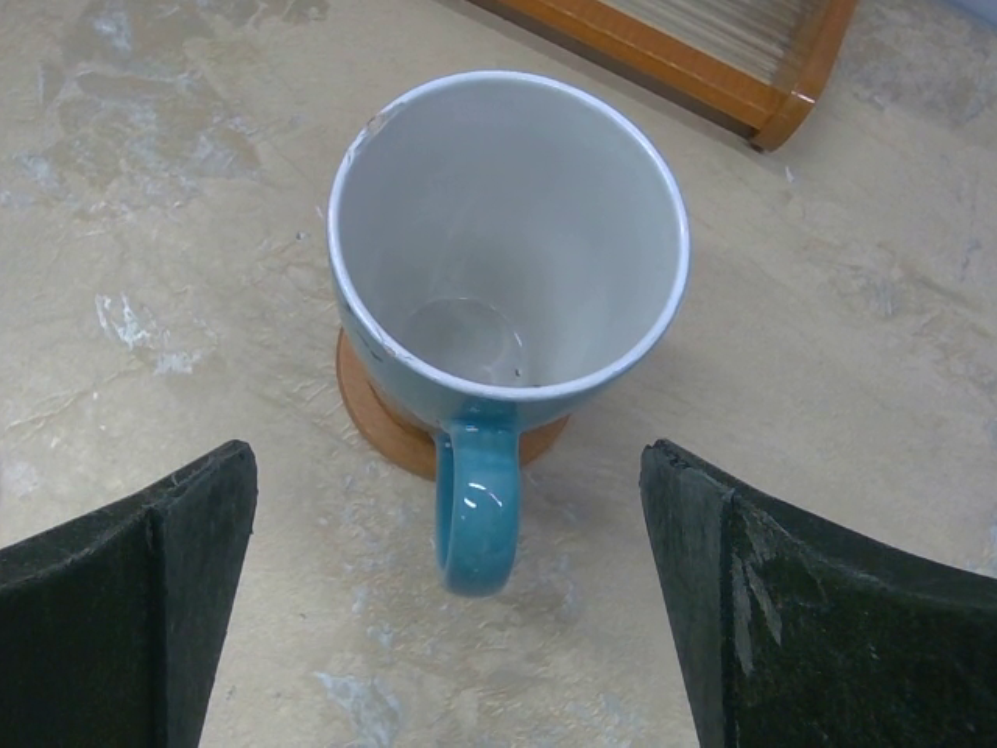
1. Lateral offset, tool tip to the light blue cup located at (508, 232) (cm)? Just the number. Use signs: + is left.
-1.8
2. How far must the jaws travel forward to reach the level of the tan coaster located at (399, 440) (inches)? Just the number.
2.0
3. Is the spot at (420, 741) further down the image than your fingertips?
Yes
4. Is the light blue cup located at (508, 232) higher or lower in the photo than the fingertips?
Higher
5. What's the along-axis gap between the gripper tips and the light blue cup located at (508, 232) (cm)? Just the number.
8.3
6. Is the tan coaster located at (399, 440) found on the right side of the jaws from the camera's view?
No
